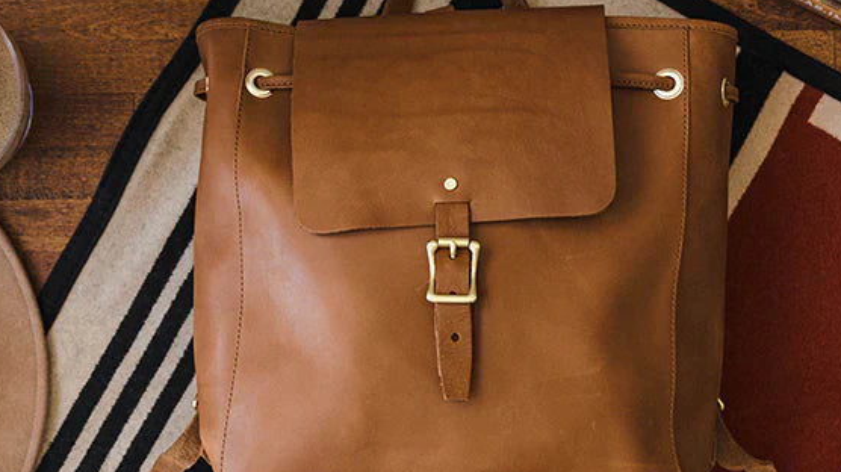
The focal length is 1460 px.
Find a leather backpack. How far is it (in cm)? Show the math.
Position in the image: (460, 271)
Edges: (200, 301), (720, 241)
Size in pixels = √((720 − 200)² + (301 − 241)²) = 523 px
Actual size ≈ 28.8 cm
Depth = focal length × actual size ÷ size in pixels = 1460 × 28.8 ÷ 523 = 80.4 cm
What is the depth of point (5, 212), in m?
0.94
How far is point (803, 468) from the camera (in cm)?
93.8
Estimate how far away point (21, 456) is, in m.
0.93
